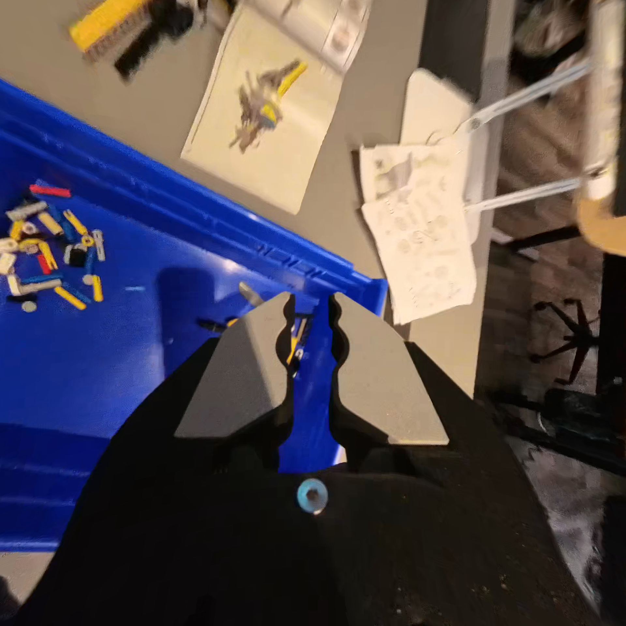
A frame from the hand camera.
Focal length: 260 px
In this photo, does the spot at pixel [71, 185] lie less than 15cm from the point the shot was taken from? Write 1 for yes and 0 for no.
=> 0
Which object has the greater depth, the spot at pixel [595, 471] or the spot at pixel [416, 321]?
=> the spot at pixel [595, 471]
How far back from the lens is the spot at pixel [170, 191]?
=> ~17.4cm
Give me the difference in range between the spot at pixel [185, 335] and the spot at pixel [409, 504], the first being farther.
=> ~19.8cm
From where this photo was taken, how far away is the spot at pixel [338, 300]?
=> ~11.9cm
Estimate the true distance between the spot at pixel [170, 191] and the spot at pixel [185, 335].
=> ~12.8cm
